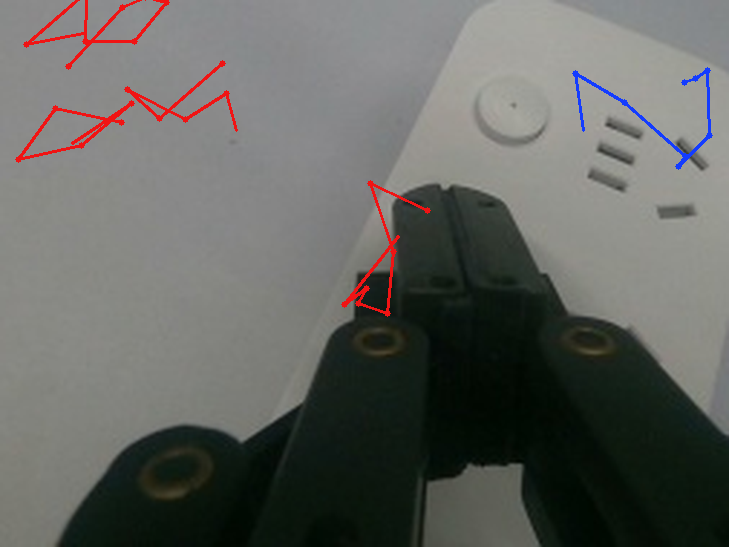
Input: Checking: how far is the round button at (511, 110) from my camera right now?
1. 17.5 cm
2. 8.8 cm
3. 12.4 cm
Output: 3. 12.4 cm
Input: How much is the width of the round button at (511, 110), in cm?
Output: 1.5 cm
